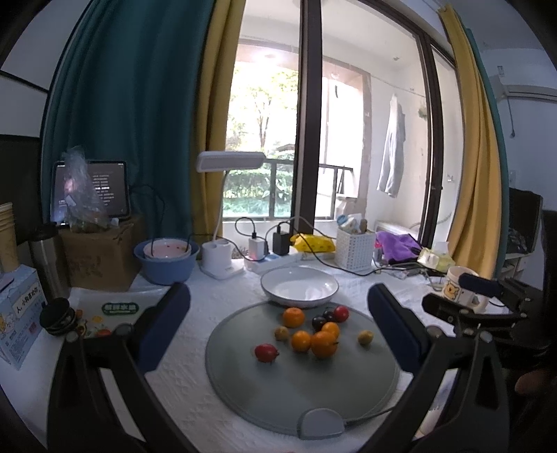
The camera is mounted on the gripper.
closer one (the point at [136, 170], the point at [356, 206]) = The point at [136, 170]
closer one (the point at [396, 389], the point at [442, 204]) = The point at [396, 389]
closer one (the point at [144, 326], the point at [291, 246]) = The point at [144, 326]
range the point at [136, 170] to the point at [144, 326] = 615 millimeters
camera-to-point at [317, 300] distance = 390 millimeters
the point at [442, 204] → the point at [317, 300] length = 1873 millimeters
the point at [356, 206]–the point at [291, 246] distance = 1902 millimeters
